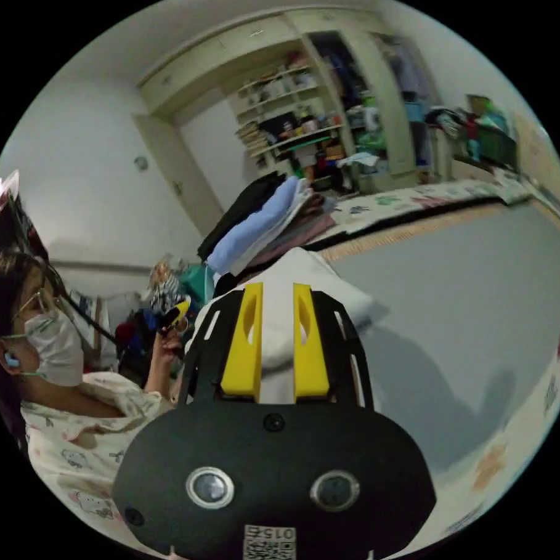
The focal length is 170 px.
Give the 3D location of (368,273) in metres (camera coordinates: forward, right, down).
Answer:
(0.495, 0.271, -0.023)

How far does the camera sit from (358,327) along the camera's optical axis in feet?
1.195

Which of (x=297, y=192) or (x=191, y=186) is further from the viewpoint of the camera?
(x=191, y=186)

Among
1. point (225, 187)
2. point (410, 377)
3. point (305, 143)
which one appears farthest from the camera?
point (225, 187)

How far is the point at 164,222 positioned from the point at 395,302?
3.025m

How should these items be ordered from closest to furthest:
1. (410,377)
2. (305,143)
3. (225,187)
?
1. (410,377)
2. (305,143)
3. (225,187)

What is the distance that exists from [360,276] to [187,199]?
357.3 cm

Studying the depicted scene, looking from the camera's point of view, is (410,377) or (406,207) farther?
(406,207)

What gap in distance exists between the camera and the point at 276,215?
0.676 m

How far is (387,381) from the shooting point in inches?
10.03

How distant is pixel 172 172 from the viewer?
261.2 centimetres

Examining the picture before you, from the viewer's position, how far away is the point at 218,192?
384.5cm

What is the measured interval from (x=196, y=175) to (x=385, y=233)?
421.5 cm

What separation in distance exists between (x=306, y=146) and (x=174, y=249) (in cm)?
309.8

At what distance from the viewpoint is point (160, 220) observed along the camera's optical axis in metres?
2.223

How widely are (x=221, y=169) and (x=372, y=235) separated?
4.106 metres

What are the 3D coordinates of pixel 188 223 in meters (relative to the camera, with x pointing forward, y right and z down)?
(2.881, -1.679, -1.071)

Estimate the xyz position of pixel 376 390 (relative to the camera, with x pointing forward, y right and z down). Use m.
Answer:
(0.250, 0.178, 0.198)

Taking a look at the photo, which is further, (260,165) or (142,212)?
(260,165)

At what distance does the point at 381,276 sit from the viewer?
0.463 metres

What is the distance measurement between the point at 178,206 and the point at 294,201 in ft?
9.584

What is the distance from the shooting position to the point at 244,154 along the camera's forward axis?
10.757 feet

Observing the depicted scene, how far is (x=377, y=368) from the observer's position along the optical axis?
0.918ft
